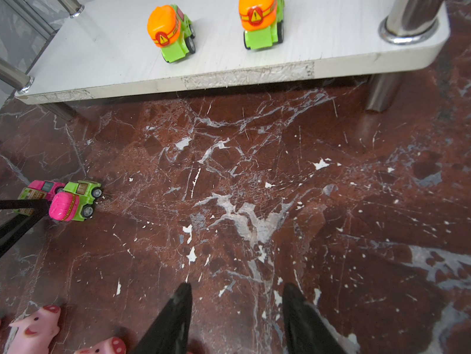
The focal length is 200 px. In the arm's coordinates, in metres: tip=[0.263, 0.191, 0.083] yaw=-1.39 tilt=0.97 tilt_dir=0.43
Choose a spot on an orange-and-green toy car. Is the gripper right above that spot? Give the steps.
Orange-and-green toy car: at (170, 25)
Where the gripper would land: (264, 288)
Offset right in the picture ≈ -0.044 m
Offset up in the picture ≈ 0.183 m
Picture right, in the arm's axes = (cos(yaw), sin(yaw)) = (cos(-1.39), sin(-1.39)) = (0.180, -0.984)
Picture up, in the arm's axes = (-sin(yaw), cos(yaw)) = (0.984, 0.180)
Move = offset right × picture right + offset up × picture up = -0.044 × (0.180, -0.984) + 0.183 × (0.984, 0.180) = (0.172, 0.076) m
Goal = tip + move = (0.263, 0.191) + (0.172, 0.076) = (0.435, 0.267) m
Length of the move = √(0.172² + 0.076²) = 0.188 m
Lined up (within 0.02 m)? 0.188 ≥ 0.02, so no
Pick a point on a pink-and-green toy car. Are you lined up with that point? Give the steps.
Pink-and-green toy car: at (74, 201)
Where the gripper would land: (264, 288)
Offset right in the picture ≈ -0.208 m
Offset up in the picture ≈ 0.084 m
Picture right, in the arm's axes = (cos(yaw), sin(yaw)) = (cos(-1.39), sin(-1.39)) = (0.180, -0.984)
Picture up, in the arm's axes = (-sin(yaw), cos(yaw)) = (0.984, 0.180)
Move = offset right × picture right + offset up × picture up = -0.208 × (0.180, -0.984) + 0.084 × (0.984, 0.180) = (0.045, 0.220) m
Goal = tip + move = (0.263, 0.191) + (0.045, 0.220) = (0.308, 0.411) m
Length of the move = √(0.045² + 0.220²) = 0.225 m
Lined up (within 0.02 m)? 0.225 ≥ 0.02, so no
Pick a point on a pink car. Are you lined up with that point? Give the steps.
Pink car: at (50, 187)
Where the gripper would land: (264, 288)
Offset right in the picture ≈ -0.273 m
Offset up in the picture ≈ 0.112 m
Picture right, in the arm's axes = (cos(yaw), sin(yaw)) = (cos(-1.39), sin(-1.39)) = (0.180, -0.984)
Picture up, in the arm's axes = (-sin(yaw), cos(yaw)) = (0.984, 0.180)
Move = offset right × picture right + offset up × picture up = -0.273 × (0.180, -0.984) + 0.112 × (0.984, 0.180) = (0.061, 0.289) m
Goal = tip + move = (0.263, 0.191) + (0.061, 0.289) = (0.324, 0.480) m
Length of the move = √(0.061² + 0.289²) = 0.295 m
Lined up (within 0.02 m)? 0.295 ≥ 0.02, so no
